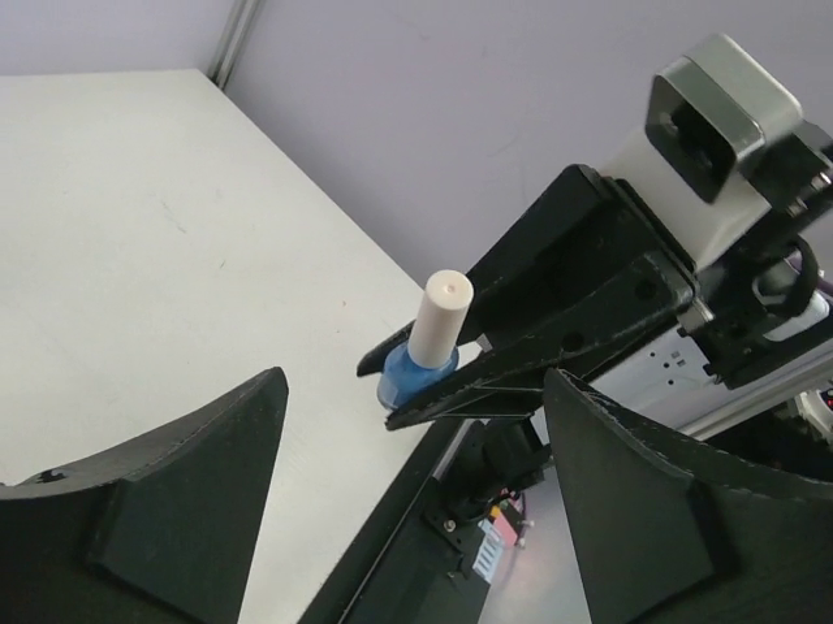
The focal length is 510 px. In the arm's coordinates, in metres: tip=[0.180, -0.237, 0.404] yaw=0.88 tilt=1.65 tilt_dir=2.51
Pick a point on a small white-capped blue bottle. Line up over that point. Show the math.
Small white-capped blue bottle: at (426, 358)
Where the gripper would land: below the image
Offset right in the image ≈ 0.017 m
Offset up in the image ≈ 0.030 m
Image right, in the arm's axes = (cos(yaw), sin(yaw)) = (cos(0.88), sin(0.88)) = (0.637, 0.771)
Image up, in the arm's axes = (-sin(yaw), cos(yaw)) = (-0.771, 0.637)
Move = offset right × image right + offset up × image up = 0.017 × (0.637, 0.771) + 0.030 × (-0.771, 0.637) = (-0.012, 0.032) m
New position = tip + move = (0.180, -0.237) + (-0.012, 0.032) = (0.168, -0.205) m
Distance to move = √((-0.012)² + 0.032²) = 0.034 m
Already lined up (within 0.02 m)? 0.034 ≥ 0.02, so no
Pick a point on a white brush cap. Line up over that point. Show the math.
White brush cap: at (449, 291)
Where the gripper would land: below the image
Offset right in the image ≈ 0.004 m
Offset up in the image ≈ 0.028 m
Image right, in the arm's axes = (cos(yaw), sin(yaw)) = (cos(0.88), sin(0.88)) = (0.637, 0.771)
Image up, in the arm's axes = (-sin(yaw), cos(yaw)) = (-0.771, 0.637)
Move = offset right × image right + offset up × image up = 0.004 × (0.637, 0.771) + 0.028 × (-0.771, 0.637) = (-0.019, 0.021) m
New position = tip + move = (0.180, -0.237) + (-0.019, 0.021) = (0.161, -0.216) m
Distance to move = √((-0.019)² + 0.021²) = 0.028 m
Already lined up (within 0.02 m)? 0.028 ≥ 0.02, so no
